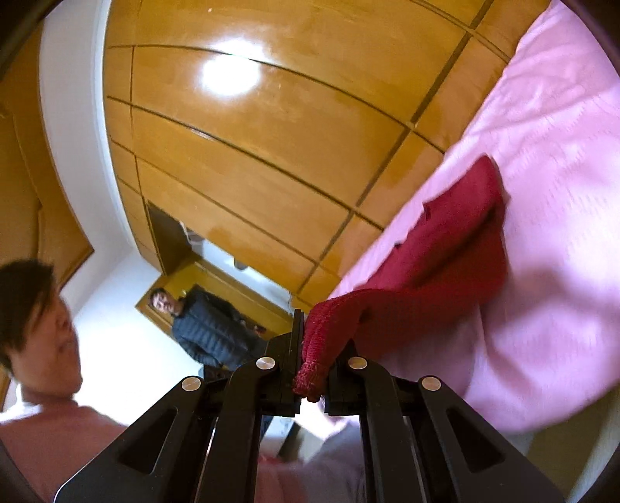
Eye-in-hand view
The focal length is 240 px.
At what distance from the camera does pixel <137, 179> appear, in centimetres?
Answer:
Looks like 122.7 centimetres.
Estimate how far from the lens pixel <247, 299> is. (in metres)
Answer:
Pixel <247, 299> sits about 2.444 metres away.
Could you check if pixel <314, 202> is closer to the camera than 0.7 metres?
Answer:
no
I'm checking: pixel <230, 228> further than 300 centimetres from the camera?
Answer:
no
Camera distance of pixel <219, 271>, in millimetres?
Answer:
Depth: 2495 millimetres.
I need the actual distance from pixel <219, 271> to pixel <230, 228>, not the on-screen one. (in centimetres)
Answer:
About 144.4 centimetres.
